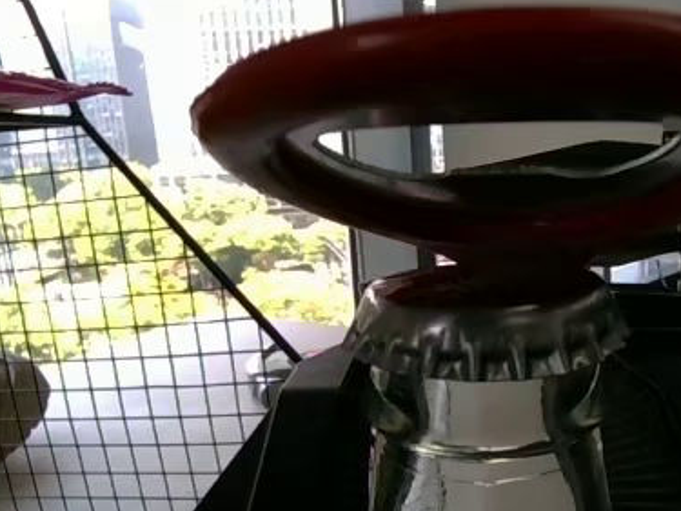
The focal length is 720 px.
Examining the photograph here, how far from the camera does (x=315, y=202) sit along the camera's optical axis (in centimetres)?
6.1

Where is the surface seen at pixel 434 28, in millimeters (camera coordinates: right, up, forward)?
(6, 15, 48)

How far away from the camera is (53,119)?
25.7cm

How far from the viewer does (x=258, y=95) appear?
0.173ft

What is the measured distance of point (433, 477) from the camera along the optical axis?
0.075 m

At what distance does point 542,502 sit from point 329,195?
4.0 cm

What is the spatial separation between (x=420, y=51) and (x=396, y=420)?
42mm

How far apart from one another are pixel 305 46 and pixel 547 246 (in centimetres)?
3.0

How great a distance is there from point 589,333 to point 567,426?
0.011m

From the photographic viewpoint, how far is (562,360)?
69mm

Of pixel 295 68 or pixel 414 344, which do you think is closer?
pixel 295 68

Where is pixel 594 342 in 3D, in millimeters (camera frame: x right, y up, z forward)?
(25, -9, 70)

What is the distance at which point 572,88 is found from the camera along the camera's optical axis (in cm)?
4.8

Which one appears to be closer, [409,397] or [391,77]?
[391,77]

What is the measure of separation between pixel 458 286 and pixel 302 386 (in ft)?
0.068

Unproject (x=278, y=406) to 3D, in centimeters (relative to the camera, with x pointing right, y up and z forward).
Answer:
(-0.7, -1.6, 7.7)

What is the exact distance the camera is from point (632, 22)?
46mm

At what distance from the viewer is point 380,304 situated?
0.248ft

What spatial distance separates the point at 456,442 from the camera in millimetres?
73

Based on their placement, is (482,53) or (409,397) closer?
(482,53)
